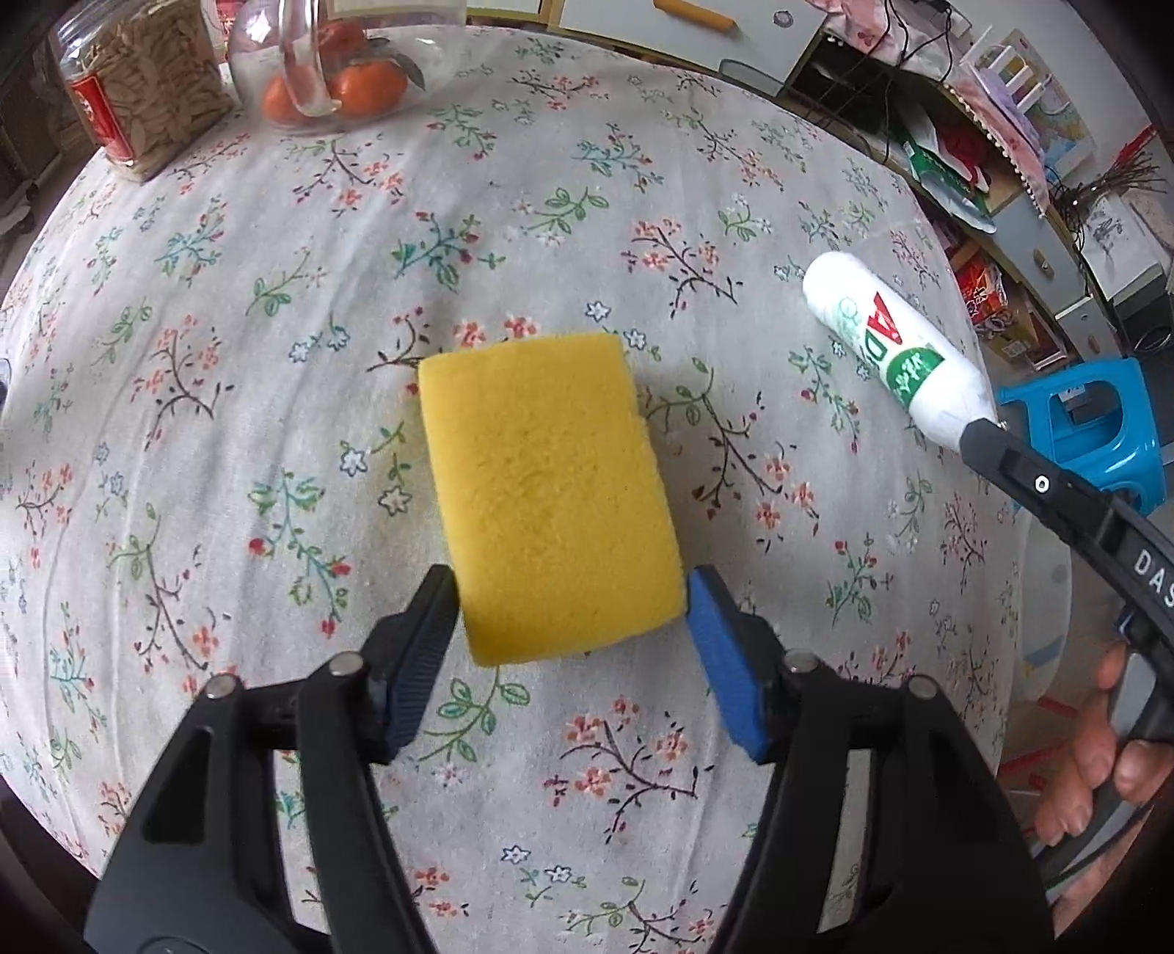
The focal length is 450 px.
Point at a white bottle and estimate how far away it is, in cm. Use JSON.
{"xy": [943, 392], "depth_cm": 13.7}
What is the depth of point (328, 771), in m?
0.05
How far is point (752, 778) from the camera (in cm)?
12.9
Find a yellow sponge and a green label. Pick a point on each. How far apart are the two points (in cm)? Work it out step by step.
Yellow sponge: at (556, 518), depth ≈ 11.1 cm
Green label: at (910, 365), depth ≈ 14.8 cm
Difference across the image ≈ 15.7 cm
Depth difference = 14.8 - 11.1 = 3.7 cm
Distance = √(difference across the image² + depth difference²) = √(15.7² + 3.7²) = 16.1 cm
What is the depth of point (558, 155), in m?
0.18
